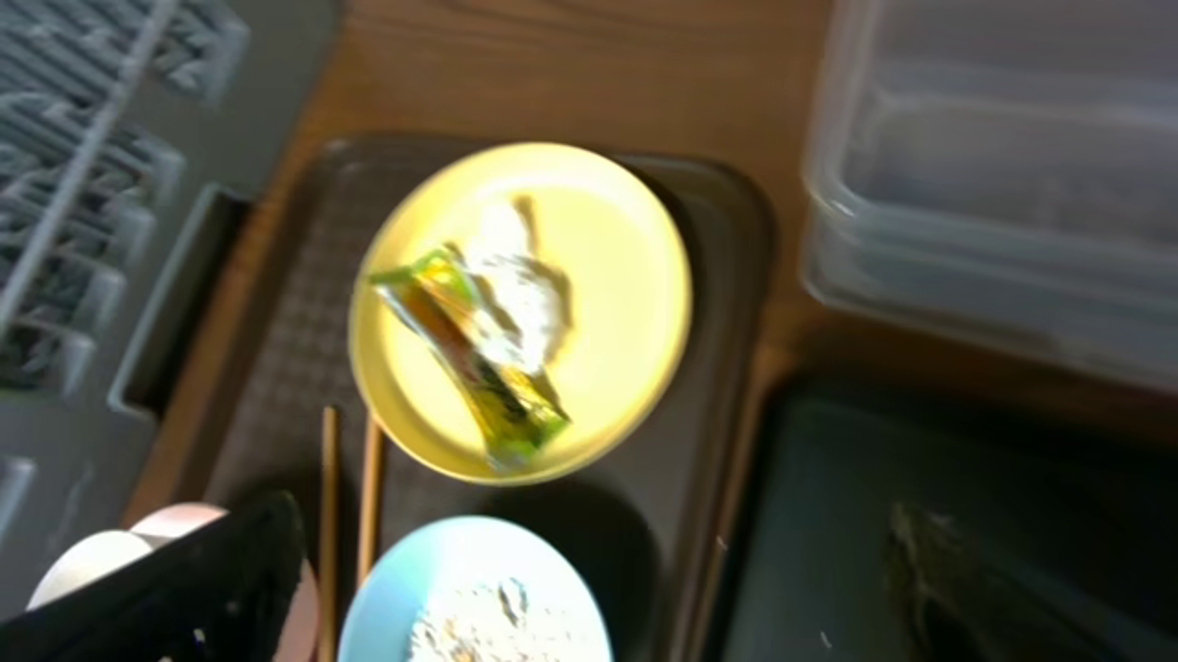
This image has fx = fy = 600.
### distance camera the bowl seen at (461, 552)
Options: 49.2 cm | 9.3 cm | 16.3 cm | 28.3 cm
28.3 cm

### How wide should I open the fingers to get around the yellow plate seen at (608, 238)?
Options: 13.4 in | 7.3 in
7.3 in

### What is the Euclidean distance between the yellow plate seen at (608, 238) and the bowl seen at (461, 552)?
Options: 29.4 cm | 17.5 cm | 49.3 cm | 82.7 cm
17.5 cm

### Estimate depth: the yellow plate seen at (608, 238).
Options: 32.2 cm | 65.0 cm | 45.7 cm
32.2 cm

